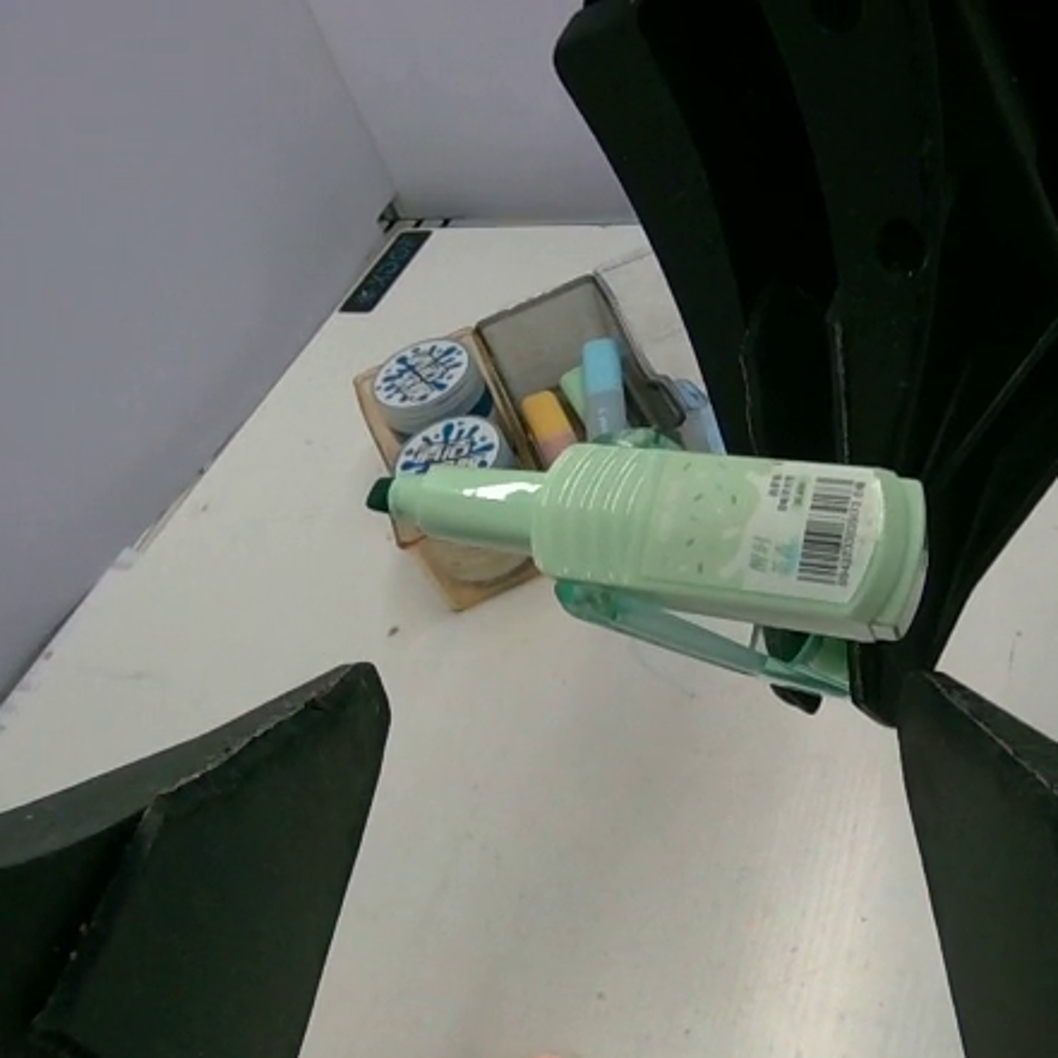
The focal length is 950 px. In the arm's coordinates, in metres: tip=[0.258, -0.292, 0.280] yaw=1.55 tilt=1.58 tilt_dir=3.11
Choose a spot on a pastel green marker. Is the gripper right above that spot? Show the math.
Pastel green marker: at (814, 550)
Spot straight below the gripper: (636, 690)
Offset right in the picture ≈ 0.032 m
Offset up in the picture ≈ -0.011 m, after correcting for the viewing angle (in raw pixels, the point is above the landing spot)
Picture right, in the arm's axes = (cos(yaw), sin(yaw)) = (cos(1.55), sin(1.55)) = (0.021, 1.000)
Picture up, in the arm's axes = (-sin(yaw), cos(yaw)) = (-1.000, 0.021)
Move = offset right * picture right + offset up * picture up = 0.032 * (0.021, 1.000) + (-0.011) * (-1.000, 0.021) = (0.012, 0.032) m
New position = tip + move = (0.258, -0.292) + (0.012, 0.032) = (0.270, -0.260) m
Length of the move = sqrt(0.012^2 + 0.032^2) = 0.034 m
Lined up (within 0.02 m)? 0.034 >= 0.02, so no
